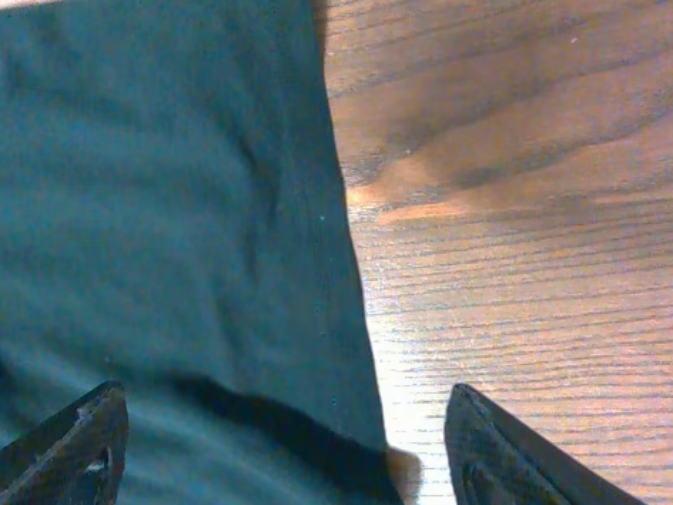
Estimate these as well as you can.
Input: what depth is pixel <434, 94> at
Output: In this image, the depth of pixel <434, 94> is roughly 186 mm.
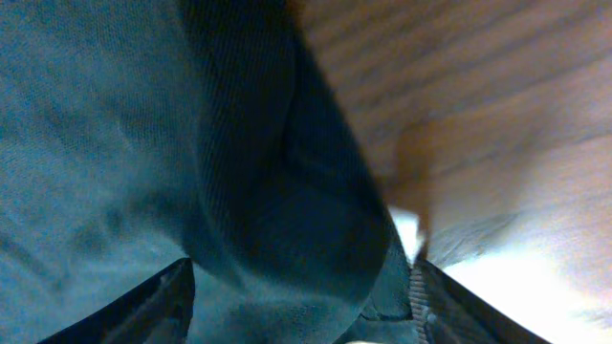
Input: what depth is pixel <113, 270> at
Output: In this image, the depth of pixel <113, 270> is roughly 127 mm.
